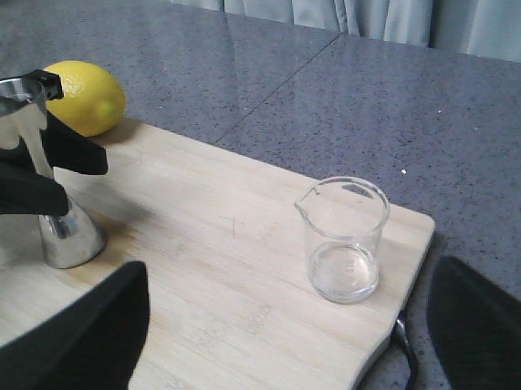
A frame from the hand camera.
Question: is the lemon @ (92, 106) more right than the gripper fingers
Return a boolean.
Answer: False

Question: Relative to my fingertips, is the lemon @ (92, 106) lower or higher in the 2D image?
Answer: Higher

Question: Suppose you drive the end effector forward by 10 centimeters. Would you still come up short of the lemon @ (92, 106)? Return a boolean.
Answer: True

